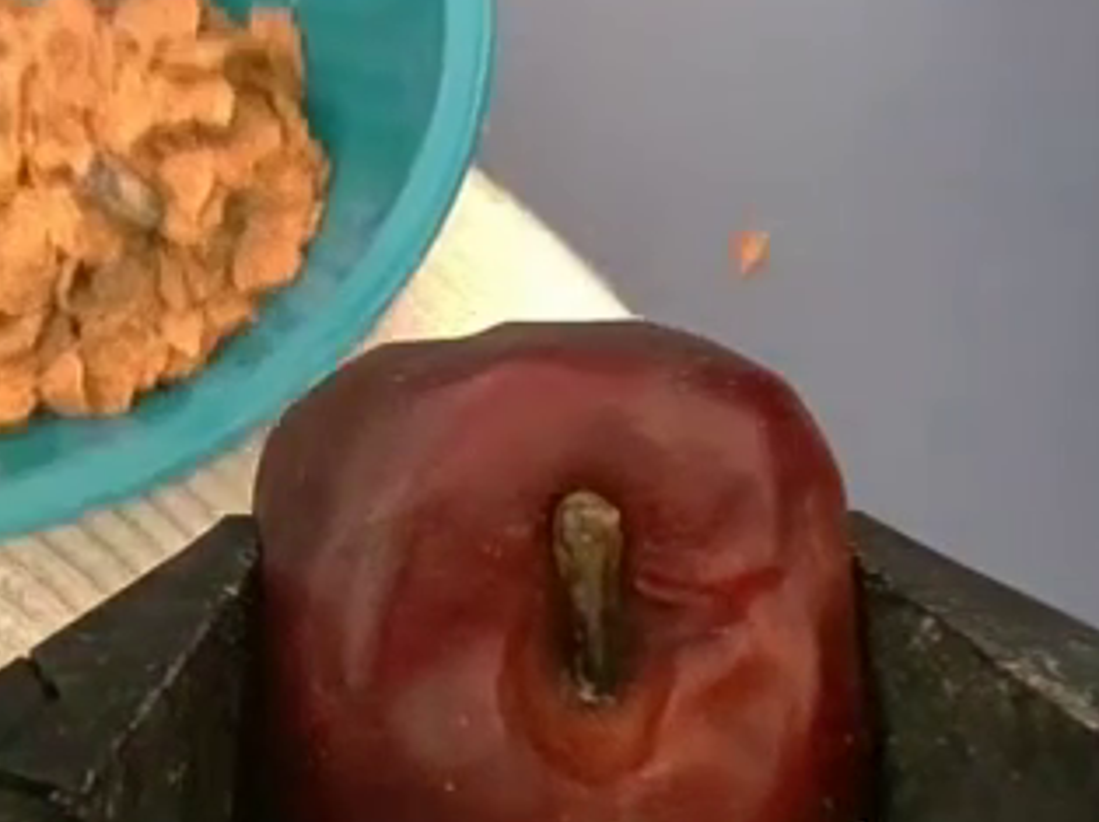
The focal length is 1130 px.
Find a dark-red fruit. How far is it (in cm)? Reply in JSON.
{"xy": [565, 645], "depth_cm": 8.5}
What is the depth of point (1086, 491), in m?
0.208
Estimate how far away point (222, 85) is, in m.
0.192
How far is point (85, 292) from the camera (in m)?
0.186
